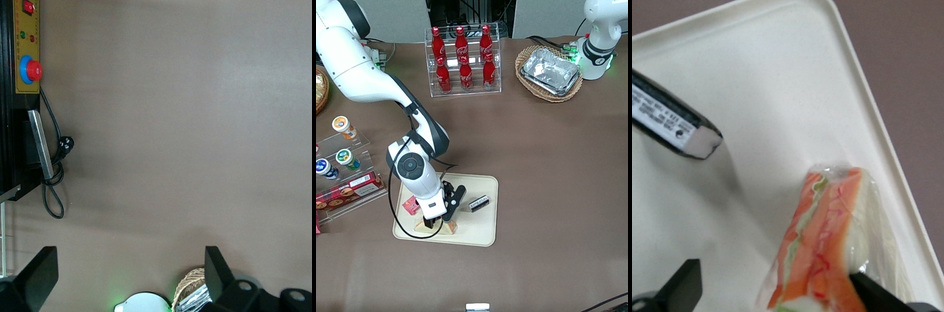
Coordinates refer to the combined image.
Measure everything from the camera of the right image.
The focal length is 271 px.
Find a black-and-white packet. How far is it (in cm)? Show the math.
Pixel: (651, 104)
Endpoints: (639, 127), (664, 90)
Apparent size = sqrt((664 - 639)**2 + (127 - 90)**2) = 45 px
Real size ~ 2.7 cm
Depth = focal length * real size / apparent size = 271 * 2.7 / 45 = 16.3 cm
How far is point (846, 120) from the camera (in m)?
0.22
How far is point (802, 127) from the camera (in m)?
0.22
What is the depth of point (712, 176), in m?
0.21
